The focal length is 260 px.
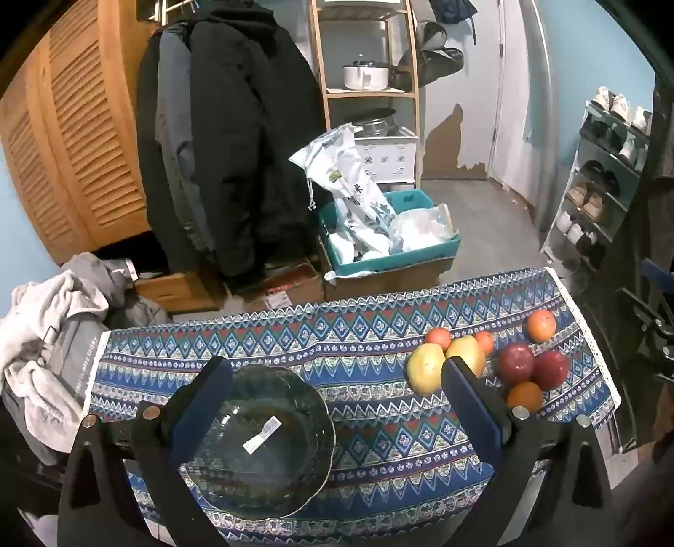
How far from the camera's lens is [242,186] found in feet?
1.727

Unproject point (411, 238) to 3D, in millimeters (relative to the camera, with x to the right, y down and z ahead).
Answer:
(198, -117, 644)

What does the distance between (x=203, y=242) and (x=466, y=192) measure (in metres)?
1.593

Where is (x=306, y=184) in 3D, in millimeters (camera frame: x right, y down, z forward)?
(-70, -243, 594)

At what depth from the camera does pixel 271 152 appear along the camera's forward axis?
1.771ft

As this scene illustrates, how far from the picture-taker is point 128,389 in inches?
14.70

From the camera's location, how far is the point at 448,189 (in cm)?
152.1

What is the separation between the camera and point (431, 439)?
0.311 metres

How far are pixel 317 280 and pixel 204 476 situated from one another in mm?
644

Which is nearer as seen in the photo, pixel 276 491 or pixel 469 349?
pixel 276 491

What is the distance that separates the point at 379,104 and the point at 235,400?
3.584 feet

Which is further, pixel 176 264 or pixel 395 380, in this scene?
pixel 176 264

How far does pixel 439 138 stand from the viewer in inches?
55.61

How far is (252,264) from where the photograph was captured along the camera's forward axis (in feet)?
2.177

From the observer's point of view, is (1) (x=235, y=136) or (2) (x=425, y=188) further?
(2) (x=425, y=188)

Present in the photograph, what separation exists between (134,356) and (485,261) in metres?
1.318

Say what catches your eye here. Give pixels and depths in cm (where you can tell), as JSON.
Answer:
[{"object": "teal bin", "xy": [391, 248], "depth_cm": 64.4}, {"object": "clear glass bowl", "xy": [261, 441]}, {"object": "wooden shelf", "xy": [371, 92], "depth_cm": 61.0}, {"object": "shoe rack", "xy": [597, 189]}, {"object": "patterned tablecloth", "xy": [371, 425], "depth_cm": 32.8}]

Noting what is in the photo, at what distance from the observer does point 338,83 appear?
2.363 feet
